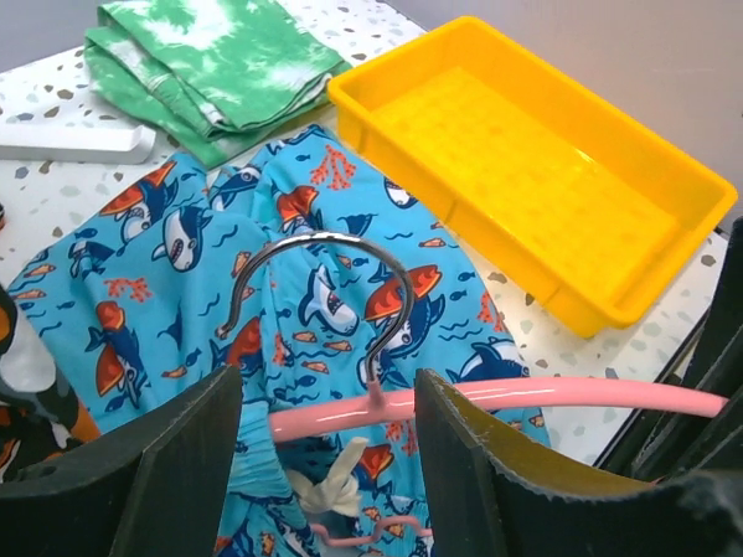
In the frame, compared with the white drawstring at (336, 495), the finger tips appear higher.
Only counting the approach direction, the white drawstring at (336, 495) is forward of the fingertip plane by 2 cm.
